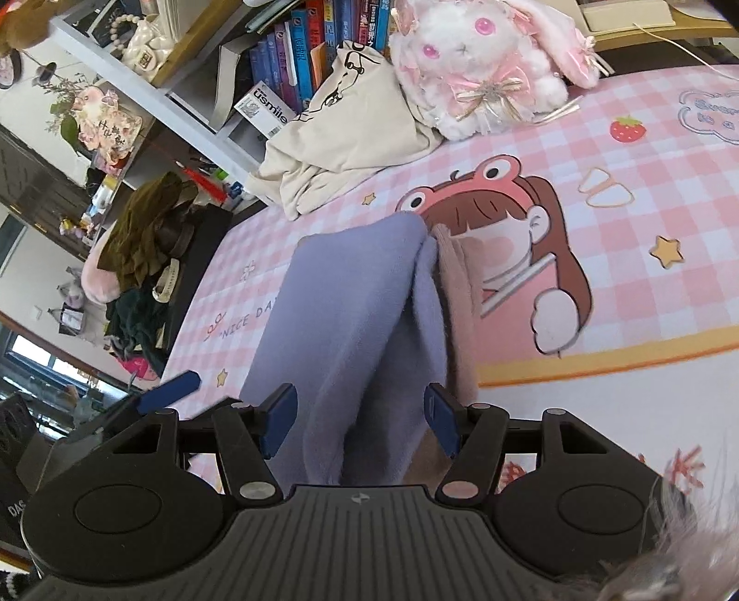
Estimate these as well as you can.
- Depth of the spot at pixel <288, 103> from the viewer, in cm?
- 49.9 cm
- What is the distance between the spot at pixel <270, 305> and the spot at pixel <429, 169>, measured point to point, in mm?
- 256 mm
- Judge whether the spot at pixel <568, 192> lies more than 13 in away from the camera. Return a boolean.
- false
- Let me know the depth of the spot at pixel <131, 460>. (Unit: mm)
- 57 mm
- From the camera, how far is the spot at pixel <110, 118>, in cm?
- 46.1 cm
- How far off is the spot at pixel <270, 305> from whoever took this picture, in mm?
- 433 mm
